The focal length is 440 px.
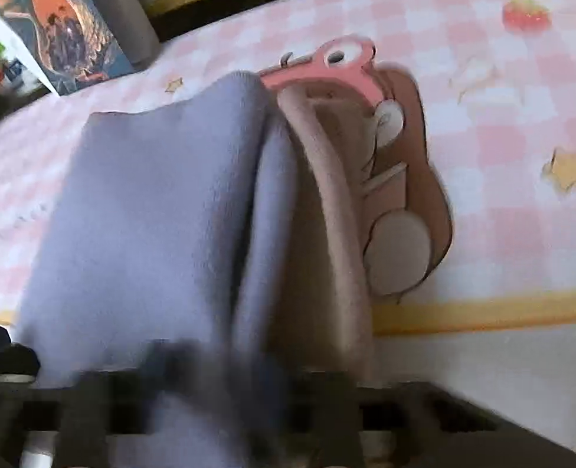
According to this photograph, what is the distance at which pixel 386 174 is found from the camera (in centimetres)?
22.4

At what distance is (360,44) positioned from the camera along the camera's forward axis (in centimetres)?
29.5

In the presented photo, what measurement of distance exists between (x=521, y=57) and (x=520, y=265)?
14.1 centimetres

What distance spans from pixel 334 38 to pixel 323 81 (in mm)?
53

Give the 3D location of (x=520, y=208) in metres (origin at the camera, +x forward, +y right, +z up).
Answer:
(0.182, 0.107, 0.012)

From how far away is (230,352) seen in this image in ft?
0.41

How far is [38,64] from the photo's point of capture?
0.47 metres

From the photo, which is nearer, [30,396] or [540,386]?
[30,396]

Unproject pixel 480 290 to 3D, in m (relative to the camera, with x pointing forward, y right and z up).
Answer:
(0.171, 0.081, -0.022)

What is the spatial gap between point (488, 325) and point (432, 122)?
0.386 ft

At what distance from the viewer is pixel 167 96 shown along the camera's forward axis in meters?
0.37

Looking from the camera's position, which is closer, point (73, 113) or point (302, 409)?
point (302, 409)

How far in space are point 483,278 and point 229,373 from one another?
4.49 inches

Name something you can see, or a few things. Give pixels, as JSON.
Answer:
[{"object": "lavender cloth", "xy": [150, 205]}]

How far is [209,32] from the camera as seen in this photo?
0.41 m

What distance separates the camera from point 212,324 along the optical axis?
0.13 metres

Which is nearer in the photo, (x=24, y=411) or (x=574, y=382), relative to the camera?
(x=24, y=411)

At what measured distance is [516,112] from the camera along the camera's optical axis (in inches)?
8.24
